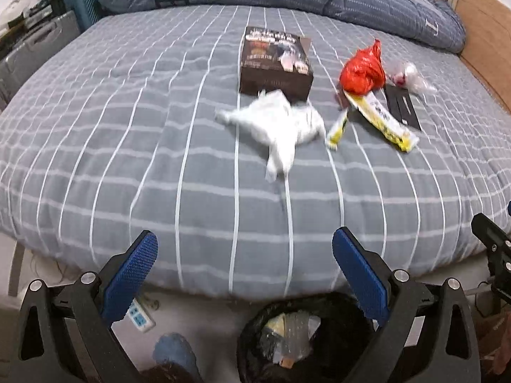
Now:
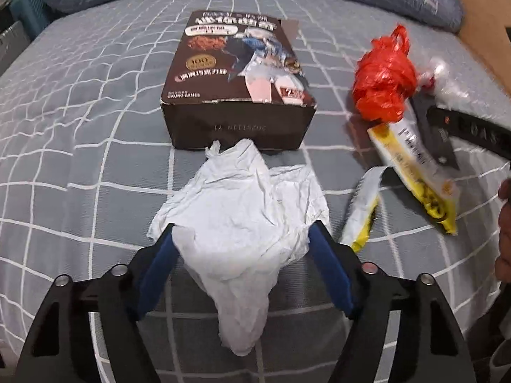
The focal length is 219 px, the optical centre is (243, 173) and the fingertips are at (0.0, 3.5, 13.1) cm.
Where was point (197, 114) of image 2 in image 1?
[257, 73]
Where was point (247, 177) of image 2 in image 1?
[278, 105]
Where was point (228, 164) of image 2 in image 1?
[269, 99]
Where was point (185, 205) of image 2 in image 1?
[247, 113]
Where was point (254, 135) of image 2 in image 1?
[282, 88]
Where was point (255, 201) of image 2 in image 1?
[283, 112]
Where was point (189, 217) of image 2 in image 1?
[250, 117]
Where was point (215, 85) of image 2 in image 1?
[267, 61]
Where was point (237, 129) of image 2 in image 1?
[273, 84]
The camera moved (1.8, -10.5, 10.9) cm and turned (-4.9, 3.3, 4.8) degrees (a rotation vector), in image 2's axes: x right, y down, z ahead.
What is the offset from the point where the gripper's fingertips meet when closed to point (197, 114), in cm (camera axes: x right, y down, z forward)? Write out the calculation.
In image 1: (257, 73)
Lens distortion: too large to triangulate
Depth ≈ 11.6 cm
Right of the camera ≈ -2.6 cm
Down from the camera ≈ -3.3 cm
From the fingertips = (right, down, depth) - fingertips = (-2.6, -3.3, 11.6) - (0.0, 3.5, 13.1) = (-2.6, -6.8, -1.5) cm
Is that point where the fingertips would close? no
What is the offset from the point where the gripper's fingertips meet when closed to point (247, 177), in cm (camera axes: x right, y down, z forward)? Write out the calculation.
In image 1: (278, 105)
Lens distortion: too large to triangulate
Depth ≈ 12.5 cm
Right of the camera = (x - centre x) * depth / focal length = (247 - 243) * 12.5 / 219 = 0.2 cm
Down from the camera = (y - centre y) * depth / focal length = (177 - 173) * 12.5 / 219 = 0.2 cm
From the fingertips = (right, down, depth) - fingertips = (0.2, 0.2, 12.5) - (0.0, 3.5, 13.1) = (0.2, -3.3, -0.6) cm
Is that point where the fingertips would close? no
